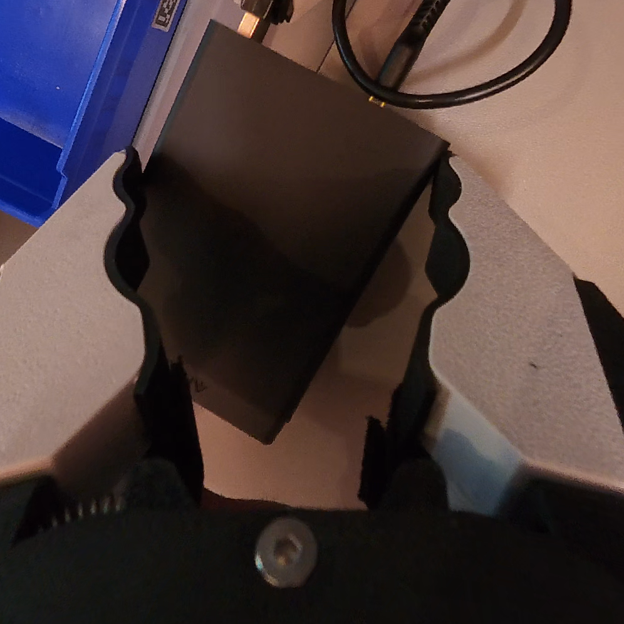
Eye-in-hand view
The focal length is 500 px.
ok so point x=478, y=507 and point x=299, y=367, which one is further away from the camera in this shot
point x=299, y=367
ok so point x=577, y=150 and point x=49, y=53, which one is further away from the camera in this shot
point x=49, y=53
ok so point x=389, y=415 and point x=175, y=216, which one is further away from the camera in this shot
point x=389, y=415
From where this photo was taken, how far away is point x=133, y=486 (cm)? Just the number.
6.3
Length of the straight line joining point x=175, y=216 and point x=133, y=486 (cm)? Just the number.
8.6
